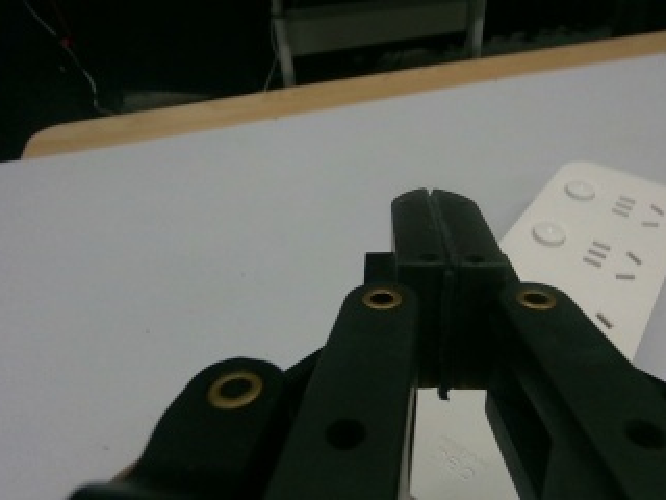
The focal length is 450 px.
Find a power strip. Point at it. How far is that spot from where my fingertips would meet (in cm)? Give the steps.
Where the fingertips would meet: at (438, 258), depth ≈ 11.2 cm
Power strip: at (592, 240), depth ≈ 21.2 cm
Ahead = object depth - fingertip depth = 21.2 - 11.2 = 10.0 cm
Right of the fingertips ≈ 8.1 cm
Down from the fingertips ≈ -0.7 cm
Total distance = √(ahead² + right² + down²) = √(10.0² + 8.1² + (-0.7)²) = 12.9 cm
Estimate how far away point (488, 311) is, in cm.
8.4
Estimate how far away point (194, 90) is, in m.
1.94
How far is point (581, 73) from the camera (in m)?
0.44
